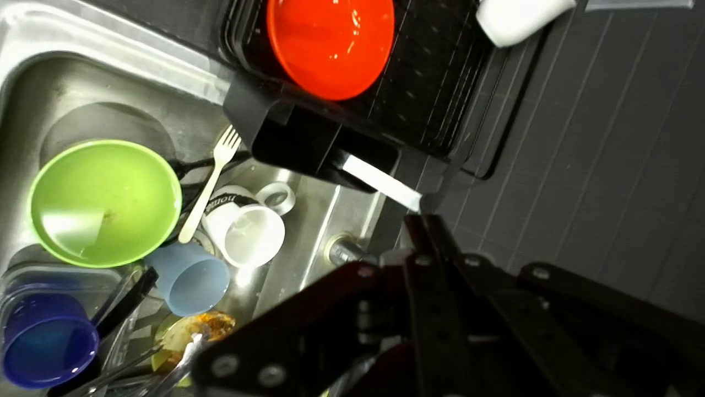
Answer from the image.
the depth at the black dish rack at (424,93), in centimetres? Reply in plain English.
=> The black dish rack at (424,93) sits about 54.6 cm away.
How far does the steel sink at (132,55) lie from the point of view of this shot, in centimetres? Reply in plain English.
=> I'd say 36.4 cm.
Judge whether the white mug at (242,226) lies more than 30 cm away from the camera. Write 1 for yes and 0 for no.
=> 1
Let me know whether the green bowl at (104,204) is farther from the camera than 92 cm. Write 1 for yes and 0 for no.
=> 0
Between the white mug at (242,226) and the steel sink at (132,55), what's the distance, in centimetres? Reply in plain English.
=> Around 26.1 cm.
